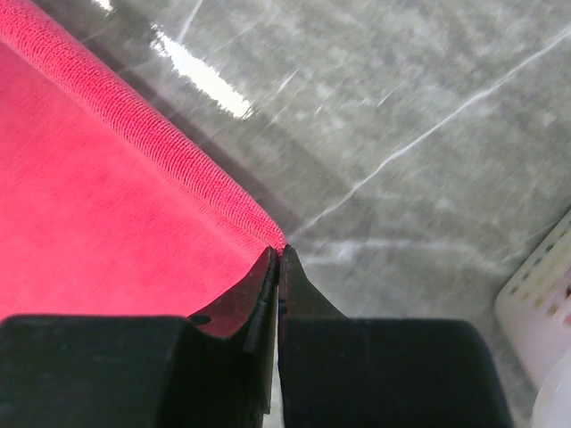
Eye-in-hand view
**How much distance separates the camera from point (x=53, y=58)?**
14.6 cm

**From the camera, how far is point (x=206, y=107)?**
20.5 cm

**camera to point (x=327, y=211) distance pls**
21.6 cm

